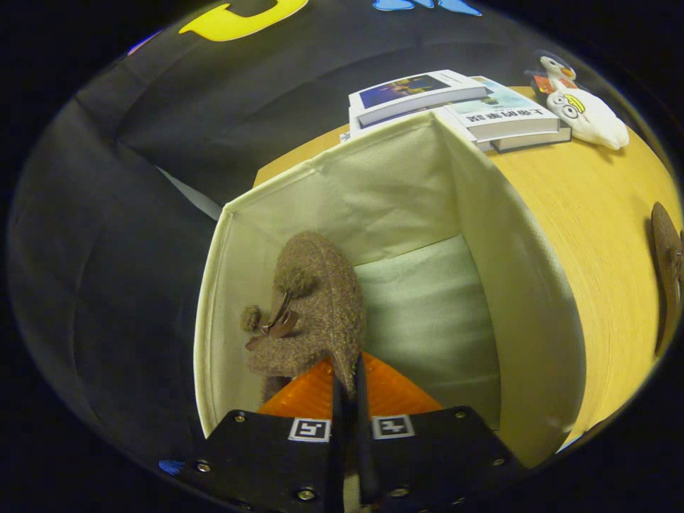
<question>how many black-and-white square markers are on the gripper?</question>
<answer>two</answer>
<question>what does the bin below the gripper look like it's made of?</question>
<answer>stiff fabric</answer>
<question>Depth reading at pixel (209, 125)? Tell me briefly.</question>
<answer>From where the picture was taken, pixel (209, 125) is about 50.8 centimeters away.</answer>
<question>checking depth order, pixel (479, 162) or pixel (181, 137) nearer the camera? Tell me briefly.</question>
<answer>In the depth comparison of pixel (479, 162) and pixel (181, 137), the closer one is pixel (479, 162).</answer>
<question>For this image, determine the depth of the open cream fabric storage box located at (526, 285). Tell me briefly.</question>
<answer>The open cream fabric storage box located at (526, 285) is at a depth of 8.8 centimeters.</answer>
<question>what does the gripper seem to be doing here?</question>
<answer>It seems to be putting a brown fuzzy mitten or slipper into the storage bin, or taking it out.</answer>
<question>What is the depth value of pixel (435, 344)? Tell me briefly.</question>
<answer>The camera sees pixel (435, 344) at a depth of 20.7 centimeters.</answer>
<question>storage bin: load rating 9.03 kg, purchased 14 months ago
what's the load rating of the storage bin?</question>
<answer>9.03 kg</answer>
